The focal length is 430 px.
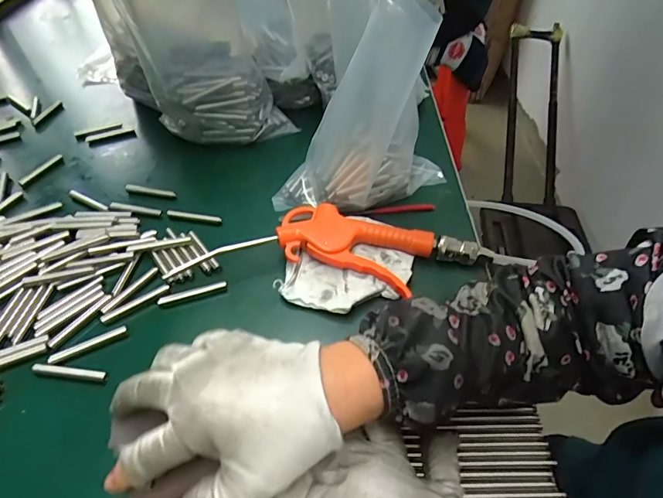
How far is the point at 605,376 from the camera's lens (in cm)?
26.1

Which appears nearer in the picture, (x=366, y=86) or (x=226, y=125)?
(x=366, y=86)

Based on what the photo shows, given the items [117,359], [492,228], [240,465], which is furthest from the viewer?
[492,228]

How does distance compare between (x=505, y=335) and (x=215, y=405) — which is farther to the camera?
(x=505, y=335)

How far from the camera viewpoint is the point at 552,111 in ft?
5.380

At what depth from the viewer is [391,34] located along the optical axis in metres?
0.324

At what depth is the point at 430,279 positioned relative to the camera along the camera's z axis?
40.1 centimetres

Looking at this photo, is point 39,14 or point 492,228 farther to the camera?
point 492,228

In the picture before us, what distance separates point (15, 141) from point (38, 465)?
0.447 meters

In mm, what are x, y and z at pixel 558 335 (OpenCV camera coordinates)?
(139, 53, 266)

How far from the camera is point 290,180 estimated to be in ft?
1.518

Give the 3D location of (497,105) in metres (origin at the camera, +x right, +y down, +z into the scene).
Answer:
(0.833, -0.720, 2.178)

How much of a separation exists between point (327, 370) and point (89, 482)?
0.183 m

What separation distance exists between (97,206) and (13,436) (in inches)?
9.30

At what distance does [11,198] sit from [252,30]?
1.162ft

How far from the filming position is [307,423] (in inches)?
8.76

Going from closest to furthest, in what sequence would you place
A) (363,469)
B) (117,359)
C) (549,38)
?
(363,469) → (117,359) → (549,38)

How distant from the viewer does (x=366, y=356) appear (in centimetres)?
24.9

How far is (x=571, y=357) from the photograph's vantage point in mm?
273

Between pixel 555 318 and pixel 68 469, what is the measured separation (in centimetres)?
33.1

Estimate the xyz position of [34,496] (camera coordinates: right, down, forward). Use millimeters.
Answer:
(-191, 159, 278)

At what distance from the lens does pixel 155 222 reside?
447 millimetres

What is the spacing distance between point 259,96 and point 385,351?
0.372m
